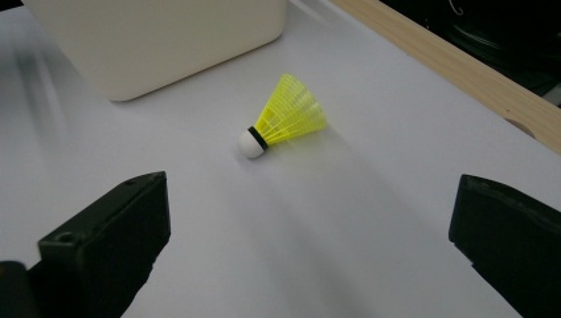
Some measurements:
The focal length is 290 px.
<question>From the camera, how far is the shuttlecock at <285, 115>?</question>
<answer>Maybe 10.1 inches.</answer>
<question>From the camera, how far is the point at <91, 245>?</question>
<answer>Maybe 2.2 inches.</answer>
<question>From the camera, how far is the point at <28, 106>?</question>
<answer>Maybe 12.6 inches.</answer>
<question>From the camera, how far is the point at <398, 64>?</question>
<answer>Maybe 13.9 inches.</answer>
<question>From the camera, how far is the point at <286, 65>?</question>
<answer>Maybe 13.9 inches.</answer>
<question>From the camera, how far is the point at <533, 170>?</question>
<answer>Maybe 10.6 inches.</answer>
